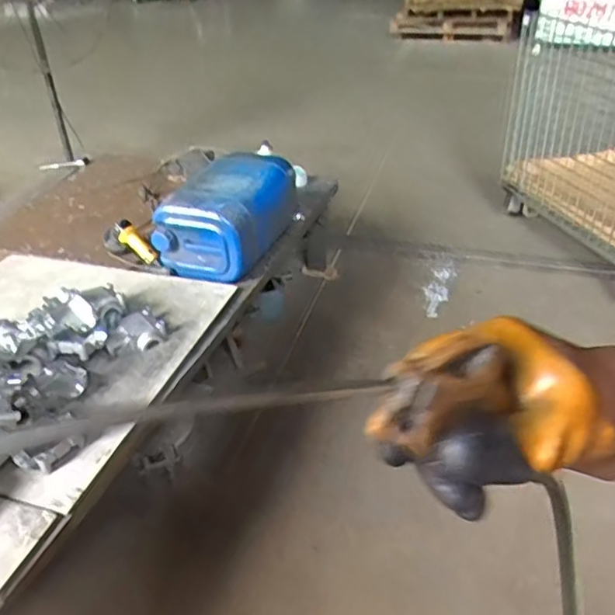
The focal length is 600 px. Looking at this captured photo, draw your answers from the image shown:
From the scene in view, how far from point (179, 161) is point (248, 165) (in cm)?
62.1

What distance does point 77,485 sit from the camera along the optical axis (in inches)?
45.40

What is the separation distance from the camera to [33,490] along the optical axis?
3.755 feet

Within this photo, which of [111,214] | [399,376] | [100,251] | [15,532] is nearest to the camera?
[399,376]

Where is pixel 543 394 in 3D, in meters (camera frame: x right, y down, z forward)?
(0.105, 0.039, 0.268)

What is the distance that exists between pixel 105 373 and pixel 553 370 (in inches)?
51.59

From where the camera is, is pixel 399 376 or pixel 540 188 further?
pixel 540 188

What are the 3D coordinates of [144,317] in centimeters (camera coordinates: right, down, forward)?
(-41.6, 2.7, 154.4)

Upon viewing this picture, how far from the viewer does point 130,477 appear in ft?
5.42

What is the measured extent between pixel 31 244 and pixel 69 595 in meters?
1.08

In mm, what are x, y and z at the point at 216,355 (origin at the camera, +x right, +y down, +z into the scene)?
(-317, 166, 2097)

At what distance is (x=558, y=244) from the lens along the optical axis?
2630 mm

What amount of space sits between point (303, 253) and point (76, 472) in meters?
1.59

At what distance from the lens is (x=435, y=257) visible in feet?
8.95

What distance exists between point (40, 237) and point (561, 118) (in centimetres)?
202.0

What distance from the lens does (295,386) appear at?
2.11m

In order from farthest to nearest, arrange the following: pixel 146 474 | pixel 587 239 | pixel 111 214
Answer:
pixel 587 239
pixel 111 214
pixel 146 474

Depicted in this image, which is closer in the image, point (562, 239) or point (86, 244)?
point (86, 244)

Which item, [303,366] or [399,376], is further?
[303,366]

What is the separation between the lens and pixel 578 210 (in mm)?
2541

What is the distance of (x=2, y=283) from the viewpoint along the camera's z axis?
1.78m

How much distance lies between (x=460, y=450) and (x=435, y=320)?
7.285ft

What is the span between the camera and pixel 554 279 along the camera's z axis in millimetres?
2608
